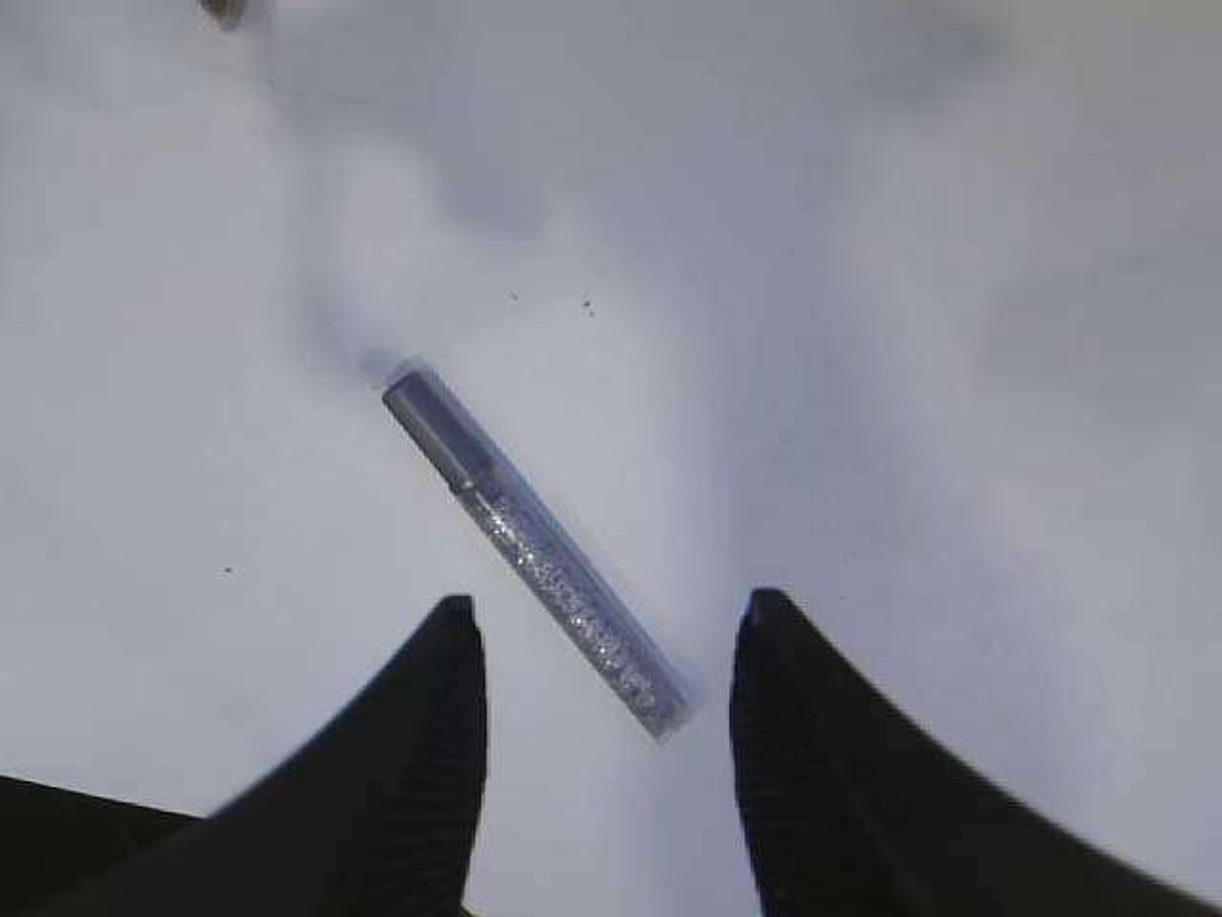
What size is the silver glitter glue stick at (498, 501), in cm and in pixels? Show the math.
True span ≈ 12.8 cm
Opposite edges: (400, 380), (680, 724)
Span in the image = sqrt((680 - 400)^2 + (724 - 380)^2) = 444 px
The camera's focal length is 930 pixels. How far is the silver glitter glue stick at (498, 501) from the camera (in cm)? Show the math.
Depth = focal length * true span / span in the image = 930 * 12.8 / 444 = 26.8 cm
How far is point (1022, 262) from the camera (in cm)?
25.2
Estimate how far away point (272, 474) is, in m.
0.25
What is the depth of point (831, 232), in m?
0.25
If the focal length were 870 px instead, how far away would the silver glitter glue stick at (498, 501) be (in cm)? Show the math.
Depth = focal length * true span / span in the image = 870 * 12.8 / 444 = 25.1 cm
